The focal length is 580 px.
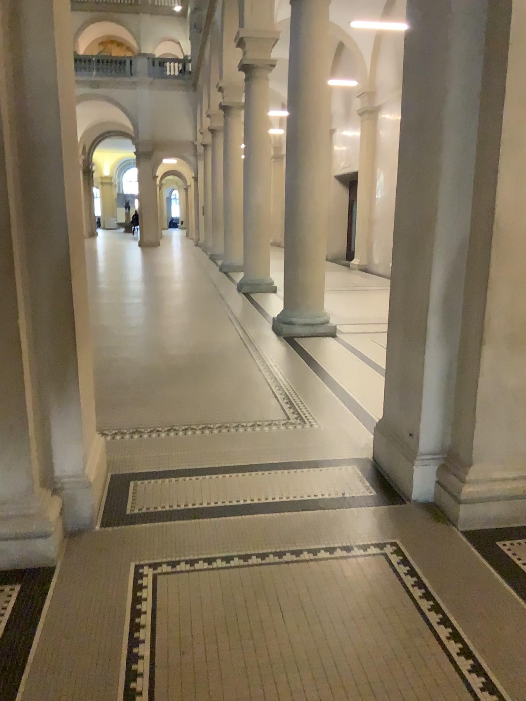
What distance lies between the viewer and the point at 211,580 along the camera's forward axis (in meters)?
2.46

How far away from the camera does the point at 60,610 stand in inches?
89.1

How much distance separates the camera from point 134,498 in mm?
3176

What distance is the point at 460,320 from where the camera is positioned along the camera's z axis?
114 inches

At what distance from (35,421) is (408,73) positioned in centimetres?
259

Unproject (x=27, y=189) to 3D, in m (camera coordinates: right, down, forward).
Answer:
(-0.98, -0.64, 2.44)

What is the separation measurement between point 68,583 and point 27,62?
2.16 m

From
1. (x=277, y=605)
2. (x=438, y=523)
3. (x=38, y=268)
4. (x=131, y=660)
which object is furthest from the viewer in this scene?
(x=438, y=523)

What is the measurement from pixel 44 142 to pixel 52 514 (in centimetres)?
164

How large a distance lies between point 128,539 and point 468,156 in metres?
2.43

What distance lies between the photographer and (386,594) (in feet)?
7.77

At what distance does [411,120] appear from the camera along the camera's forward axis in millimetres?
3098

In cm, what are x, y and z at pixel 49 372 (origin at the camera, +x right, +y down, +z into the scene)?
(-97, 13, 265)

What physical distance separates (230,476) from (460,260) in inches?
69.5

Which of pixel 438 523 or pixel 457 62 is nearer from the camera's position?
pixel 457 62

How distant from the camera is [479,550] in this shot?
270cm

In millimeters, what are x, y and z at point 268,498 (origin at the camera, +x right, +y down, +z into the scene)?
(36, 849, 3176)

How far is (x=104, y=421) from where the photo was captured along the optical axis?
4230 mm

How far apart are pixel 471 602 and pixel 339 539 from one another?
654 mm

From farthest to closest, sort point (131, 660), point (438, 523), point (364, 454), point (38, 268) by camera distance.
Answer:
point (364, 454) > point (438, 523) > point (38, 268) > point (131, 660)

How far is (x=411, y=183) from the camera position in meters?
3.11

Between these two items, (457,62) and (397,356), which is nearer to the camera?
(457,62)

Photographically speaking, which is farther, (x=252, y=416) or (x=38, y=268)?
(x=252, y=416)
